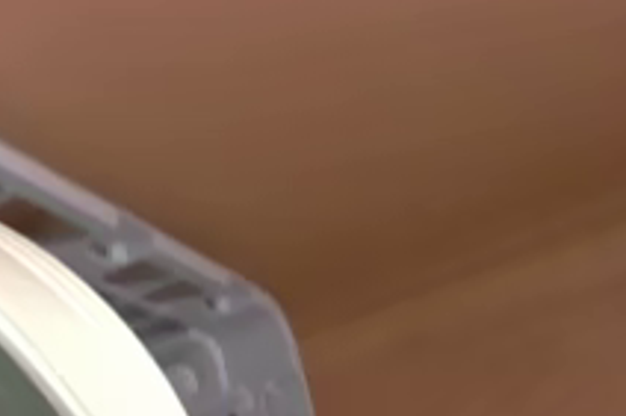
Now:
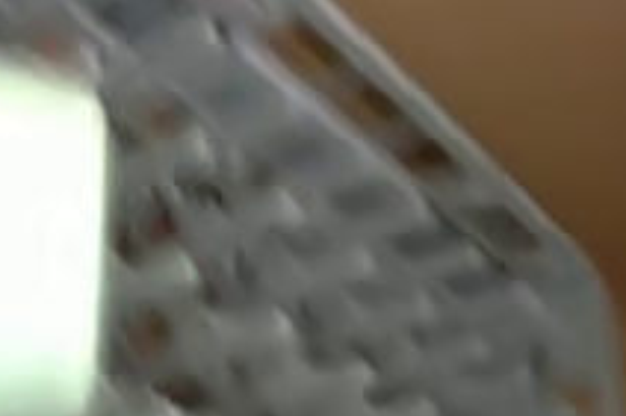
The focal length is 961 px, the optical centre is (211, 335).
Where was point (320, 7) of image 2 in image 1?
out of view
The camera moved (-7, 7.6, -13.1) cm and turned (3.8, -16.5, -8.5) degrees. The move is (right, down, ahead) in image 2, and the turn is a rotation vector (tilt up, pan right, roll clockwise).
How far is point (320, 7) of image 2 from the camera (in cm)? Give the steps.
In image 1: out of view, so can't triangulate
Estimated depth ≈ 42.4 cm
